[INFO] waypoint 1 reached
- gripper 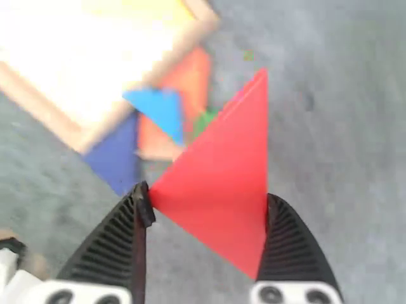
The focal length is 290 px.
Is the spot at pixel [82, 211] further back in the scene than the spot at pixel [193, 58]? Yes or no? yes
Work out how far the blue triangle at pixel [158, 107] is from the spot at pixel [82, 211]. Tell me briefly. Best guess: 9.8 cm.
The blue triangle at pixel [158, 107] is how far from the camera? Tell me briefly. Roughly 18.1 cm from the viewpoint.
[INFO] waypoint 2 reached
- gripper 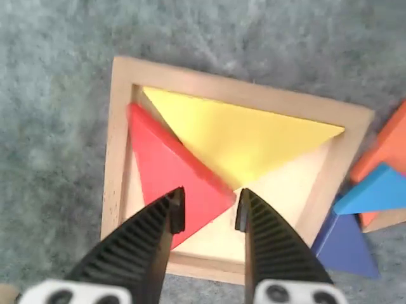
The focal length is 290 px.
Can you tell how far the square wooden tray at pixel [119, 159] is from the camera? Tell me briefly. Depth: 15.4 cm.
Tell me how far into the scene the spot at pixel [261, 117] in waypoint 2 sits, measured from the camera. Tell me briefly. 13.8 cm or so.
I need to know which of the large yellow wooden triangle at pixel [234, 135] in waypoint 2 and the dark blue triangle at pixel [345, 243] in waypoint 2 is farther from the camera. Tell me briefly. The dark blue triangle is the more distant one.
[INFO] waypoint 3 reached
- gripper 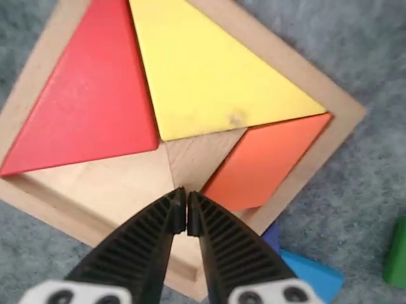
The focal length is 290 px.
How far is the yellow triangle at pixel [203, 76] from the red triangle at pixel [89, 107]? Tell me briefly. Roughly 4.7 cm in a straight line.
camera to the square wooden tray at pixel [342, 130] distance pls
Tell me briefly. I'd say 12.4 cm.
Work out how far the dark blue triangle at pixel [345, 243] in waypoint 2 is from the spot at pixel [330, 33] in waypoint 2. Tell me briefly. Roughly 11.7 cm in a straight line.
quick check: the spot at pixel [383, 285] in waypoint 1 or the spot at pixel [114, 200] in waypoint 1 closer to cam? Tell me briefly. The spot at pixel [114, 200] in waypoint 1 is closest.
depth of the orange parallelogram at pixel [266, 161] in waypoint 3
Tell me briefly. Looks like 12.7 cm.
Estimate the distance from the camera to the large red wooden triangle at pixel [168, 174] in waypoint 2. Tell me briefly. Roughly 15.2 cm from the viewpoint.
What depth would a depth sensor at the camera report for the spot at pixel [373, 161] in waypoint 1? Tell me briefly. Close to 22.4 cm.
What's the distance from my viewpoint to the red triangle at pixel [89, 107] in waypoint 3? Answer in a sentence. The camera is 11.7 cm from the red triangle at pixel [89, 107] in waypoint 3.
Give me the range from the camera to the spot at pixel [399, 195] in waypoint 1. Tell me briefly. Somewhere near 23.7 cm.
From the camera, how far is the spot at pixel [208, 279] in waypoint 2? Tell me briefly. It's about 18.6 cm away.
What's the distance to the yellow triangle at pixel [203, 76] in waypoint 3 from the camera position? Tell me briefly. It's about 11.5 cm away.
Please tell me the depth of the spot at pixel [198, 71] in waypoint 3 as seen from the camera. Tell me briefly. 11.4 cm or so.
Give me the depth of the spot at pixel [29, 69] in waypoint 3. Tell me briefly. Maybe 11.3 cm.
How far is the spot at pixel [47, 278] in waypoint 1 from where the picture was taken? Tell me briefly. Roughly 22.9 cm.
